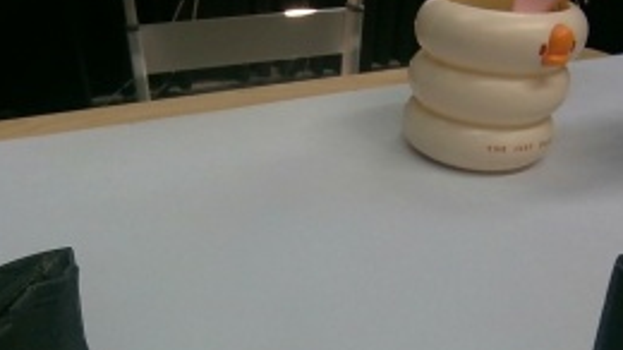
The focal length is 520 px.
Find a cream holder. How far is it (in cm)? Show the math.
Pixel: (490, 75)
Edge pixels: (412, 64), (564, 95)
Apparent span = sqrt((564 - 412)**2 + (95 - 64)**2) = 155 px
Actual span ~ 9.5 cm
Distance = focal length * actual span / apparent span = 520 * 9.5 / 155 = 31.9 cm
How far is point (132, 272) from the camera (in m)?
0.26
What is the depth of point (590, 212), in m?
0.31
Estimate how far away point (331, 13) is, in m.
1.73
